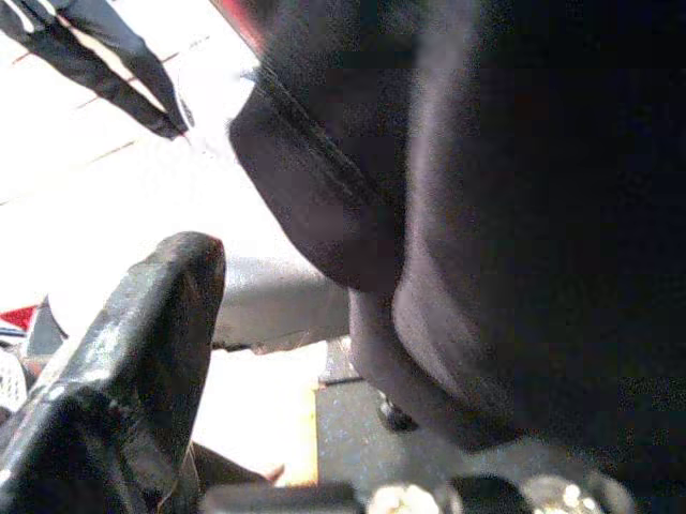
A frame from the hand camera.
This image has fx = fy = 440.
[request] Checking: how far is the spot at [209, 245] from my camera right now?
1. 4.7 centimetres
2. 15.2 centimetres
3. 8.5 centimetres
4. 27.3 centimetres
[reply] 3. 8.5 centimetres
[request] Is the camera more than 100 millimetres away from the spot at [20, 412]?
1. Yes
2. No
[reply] 2. No
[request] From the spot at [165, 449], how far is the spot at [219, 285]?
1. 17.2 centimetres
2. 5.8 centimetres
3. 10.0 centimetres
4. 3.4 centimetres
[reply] 4. 3.4 centimetres
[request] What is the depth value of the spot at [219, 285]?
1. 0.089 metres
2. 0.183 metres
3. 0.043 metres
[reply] 1. 0.089 metres
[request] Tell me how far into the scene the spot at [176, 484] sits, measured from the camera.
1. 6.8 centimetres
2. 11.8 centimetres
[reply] 1. 6.8 centimetres
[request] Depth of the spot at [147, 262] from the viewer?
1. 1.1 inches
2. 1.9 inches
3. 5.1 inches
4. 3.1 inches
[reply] 4. 3.1 inches
